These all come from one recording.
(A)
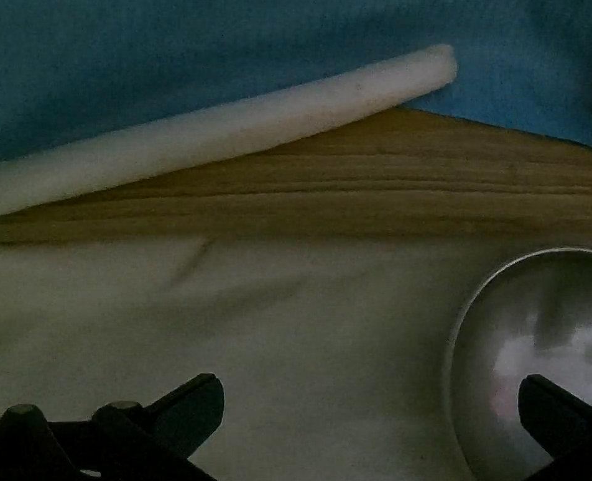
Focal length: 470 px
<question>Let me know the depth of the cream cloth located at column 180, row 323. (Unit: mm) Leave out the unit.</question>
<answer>202</answer>
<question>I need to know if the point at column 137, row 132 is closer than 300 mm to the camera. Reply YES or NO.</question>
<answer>YES</answer>
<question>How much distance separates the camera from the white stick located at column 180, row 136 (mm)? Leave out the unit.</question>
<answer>161</answer>
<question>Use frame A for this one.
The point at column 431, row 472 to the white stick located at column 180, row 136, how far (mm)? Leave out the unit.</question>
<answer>156</answer>
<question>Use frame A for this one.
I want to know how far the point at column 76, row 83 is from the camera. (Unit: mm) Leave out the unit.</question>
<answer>160</answer>
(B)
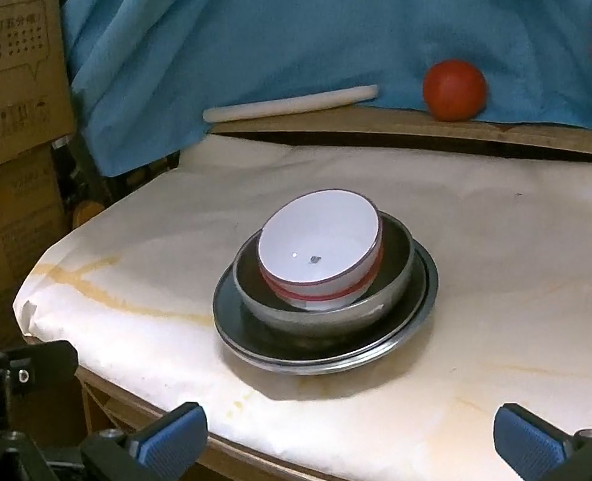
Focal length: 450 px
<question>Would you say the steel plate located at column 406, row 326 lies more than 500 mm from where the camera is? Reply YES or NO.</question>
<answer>NO</answer>
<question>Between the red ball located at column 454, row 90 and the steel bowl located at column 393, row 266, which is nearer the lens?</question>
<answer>steel bowl</answer>
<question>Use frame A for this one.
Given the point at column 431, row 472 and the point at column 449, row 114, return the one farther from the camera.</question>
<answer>point at column 449, row 114</answer>
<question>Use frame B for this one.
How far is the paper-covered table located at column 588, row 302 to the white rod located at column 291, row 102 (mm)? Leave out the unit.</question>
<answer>412</answer>
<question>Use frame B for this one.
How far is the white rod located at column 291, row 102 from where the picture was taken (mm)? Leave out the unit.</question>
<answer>552</answer>
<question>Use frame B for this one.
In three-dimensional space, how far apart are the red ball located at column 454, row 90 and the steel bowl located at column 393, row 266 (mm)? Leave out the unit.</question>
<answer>241</answer>
